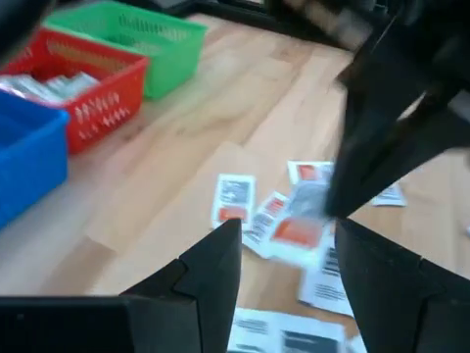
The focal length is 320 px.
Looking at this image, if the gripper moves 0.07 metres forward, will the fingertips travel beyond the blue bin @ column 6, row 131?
No.
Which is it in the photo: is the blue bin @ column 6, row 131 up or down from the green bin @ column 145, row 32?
down
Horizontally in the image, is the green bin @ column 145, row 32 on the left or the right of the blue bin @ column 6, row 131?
right
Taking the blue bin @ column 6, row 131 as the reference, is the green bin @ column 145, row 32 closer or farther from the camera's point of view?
farther
